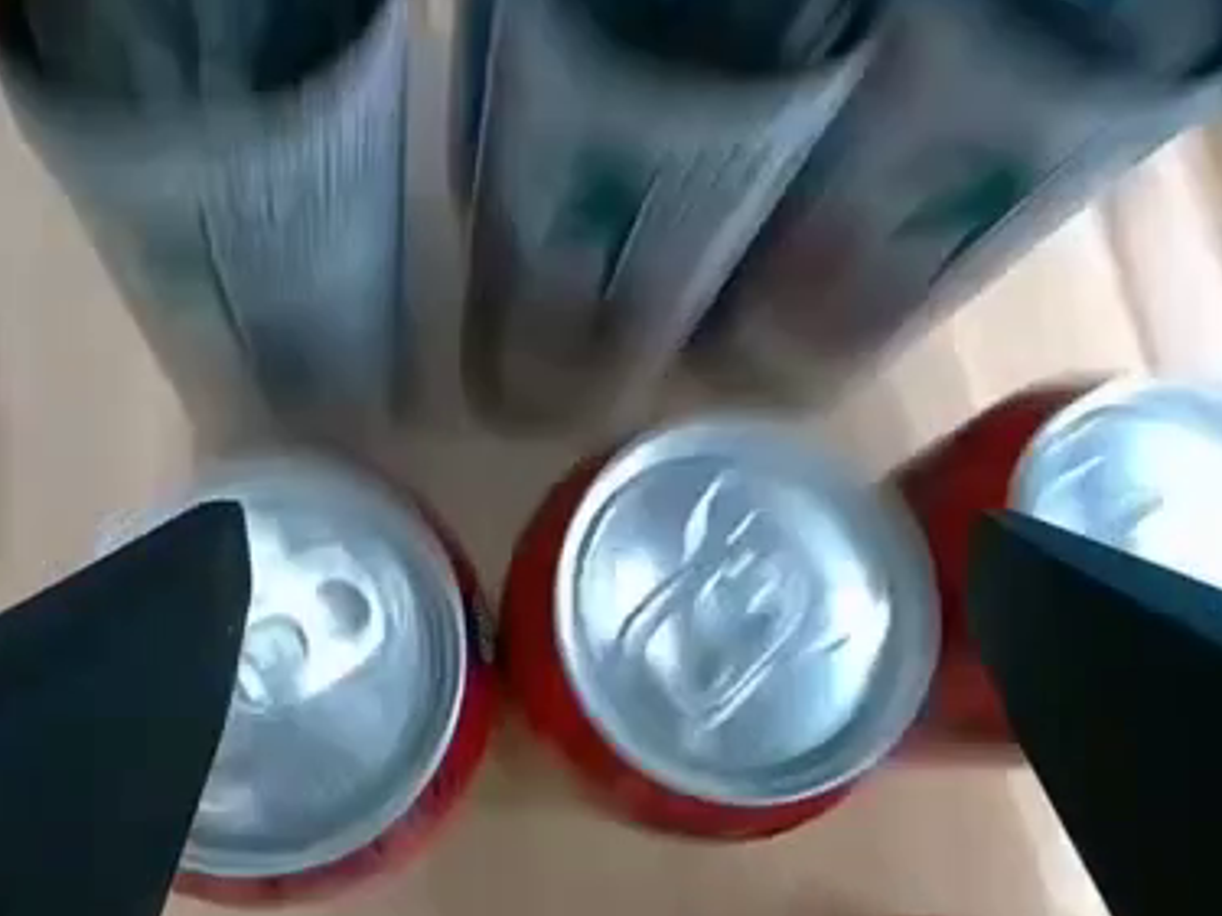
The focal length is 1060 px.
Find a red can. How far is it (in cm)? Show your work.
Position in the image: (738, 591)
Edges: (577, 474), (869, 767)
Apparent size = sqrt((869 - 577)^2 + (767 - 474)^2) = 414 px
Actual size: about 5.7 cm
Distance from the camera = focal length * actual size / apparent size = 1060 * 5.7 / 414 = 14.6 cm
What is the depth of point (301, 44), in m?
0.140
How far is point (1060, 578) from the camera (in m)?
0.091
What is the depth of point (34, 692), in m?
0.068
